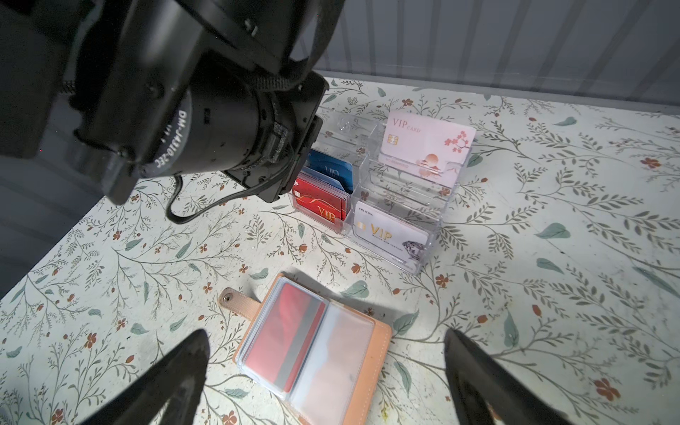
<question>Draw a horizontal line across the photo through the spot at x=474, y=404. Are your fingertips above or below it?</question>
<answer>In the photo, the fingertips are above the spot at x=474, y=404.</answer>
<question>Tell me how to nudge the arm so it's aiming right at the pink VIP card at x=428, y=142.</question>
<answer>Go 0.107m to the right and 0.033m up.</answer>
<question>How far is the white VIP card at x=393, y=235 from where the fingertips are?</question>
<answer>Approximately 0.192m.</answer>
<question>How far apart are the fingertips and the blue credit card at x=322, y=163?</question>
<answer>Approximately 0.242m.</answer>
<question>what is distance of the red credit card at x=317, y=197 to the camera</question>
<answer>Roughly 0.314m from the viewpoint.</answer>
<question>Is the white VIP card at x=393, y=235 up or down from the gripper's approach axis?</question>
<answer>In the gripper's own frame, pointing straight at the white VIP card at x=393, y=235 requires the gripper to move down.</answer>
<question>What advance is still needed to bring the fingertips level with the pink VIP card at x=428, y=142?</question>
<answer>Roughly 0.183m.</answer>
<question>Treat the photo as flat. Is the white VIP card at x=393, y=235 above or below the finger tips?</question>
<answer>The white VIP card at x=393, y=235 appears above the finger tips in the photo.</answer>
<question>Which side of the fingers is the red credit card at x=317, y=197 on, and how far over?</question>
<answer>0.010m to the left to line up with the red credit card at x=317, y=197.</answer>
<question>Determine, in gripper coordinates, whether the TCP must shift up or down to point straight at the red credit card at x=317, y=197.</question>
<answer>In the gripper's own frame, the vertical direction toward the red credit card at x=317, y=197 is down.</answer>
